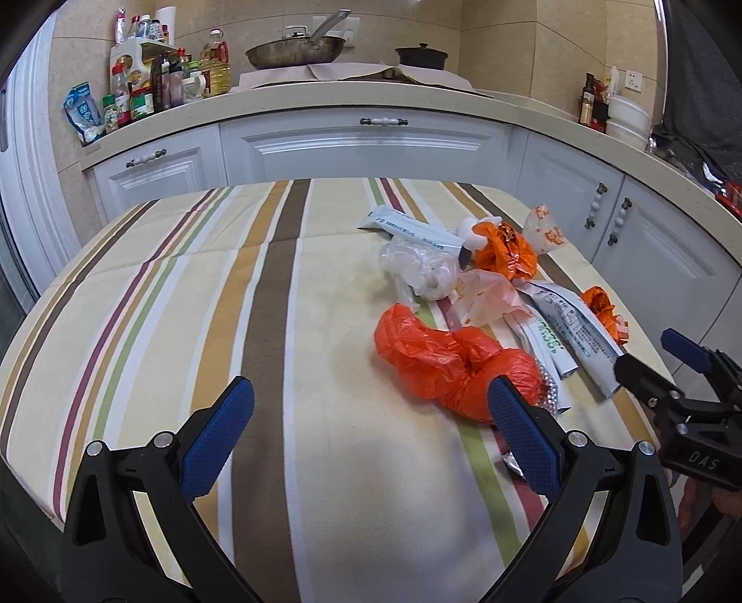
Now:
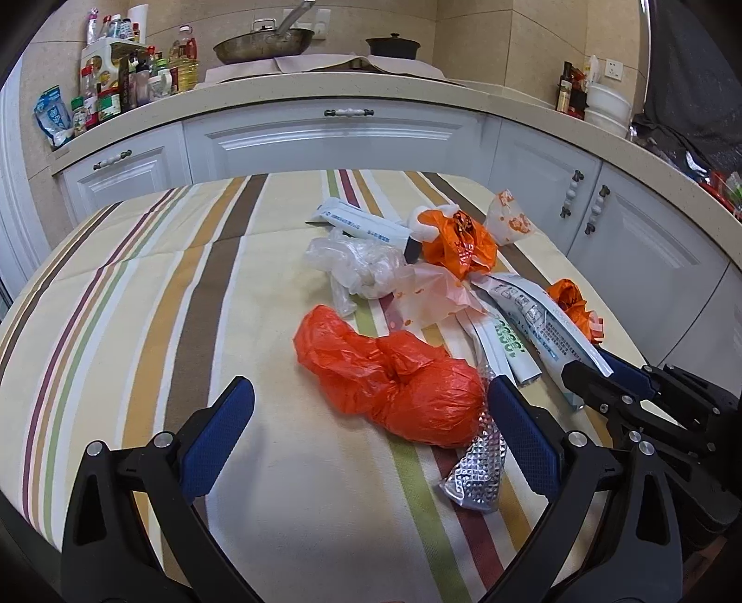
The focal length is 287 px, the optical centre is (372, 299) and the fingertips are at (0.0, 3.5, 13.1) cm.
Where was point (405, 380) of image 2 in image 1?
[477, 367]
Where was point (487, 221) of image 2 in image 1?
[524, 232]
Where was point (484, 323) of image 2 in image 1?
[529, 323]
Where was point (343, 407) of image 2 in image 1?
[422, 392]
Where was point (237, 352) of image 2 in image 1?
[309, 346]
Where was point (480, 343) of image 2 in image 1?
[527, 340]
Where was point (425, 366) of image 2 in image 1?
[495, 355]
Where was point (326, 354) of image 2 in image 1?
[411, 345]
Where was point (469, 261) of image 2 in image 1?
[514, 269]
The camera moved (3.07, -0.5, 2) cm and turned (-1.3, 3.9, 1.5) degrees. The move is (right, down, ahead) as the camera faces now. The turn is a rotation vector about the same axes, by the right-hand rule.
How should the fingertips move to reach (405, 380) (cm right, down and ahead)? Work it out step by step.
Same point in image 1: (477, 367)
Lens distortion: too large to triangulate
Depth by eye: about 12.2 cm
Right of the camera = (x - centre x) * depth / focal length = (405 - 372) * 12.2 / 287 = 1.4 cm
Down from the camera = (y - centre y) * depth / focal length = (380 - 299) * 12.2 / 287 = 3.4 cm
From the fingertips = (right, down, depth) - fingertips = (1.4, 3.4, 12.2) - (0.0, 3.5, 13.1) = (1.4, -0.1, -0.9) cm
Between the fingers? yes
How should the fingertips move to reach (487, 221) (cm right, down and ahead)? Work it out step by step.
Same point in image 1: (524, 232)
Lens distortion: too large to triangulate
Depth by eye: about 27.7 cm
Right of the camera: about 12.1 cm
Down from the camera: about -8.3 cm
From the fingertips = (right, down, depth) - fingertips = (12.1, -8.3, 27.7) - (0.0, 3.5, 13.1) = (12.1, -11.8, 14.6) cm
Between the fingers? no
